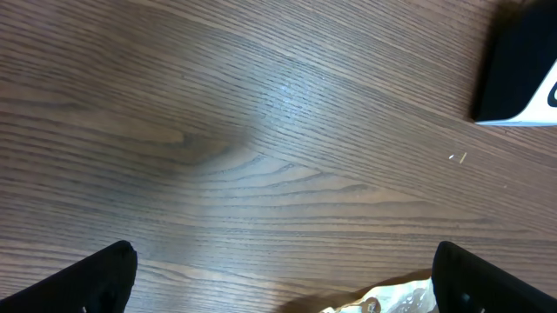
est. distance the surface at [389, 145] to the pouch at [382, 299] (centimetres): 19
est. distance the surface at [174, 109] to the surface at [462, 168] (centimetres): 31
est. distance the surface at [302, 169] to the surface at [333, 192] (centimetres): 4
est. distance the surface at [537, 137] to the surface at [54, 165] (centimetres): 51
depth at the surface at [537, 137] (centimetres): 34
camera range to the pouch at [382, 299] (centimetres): 34
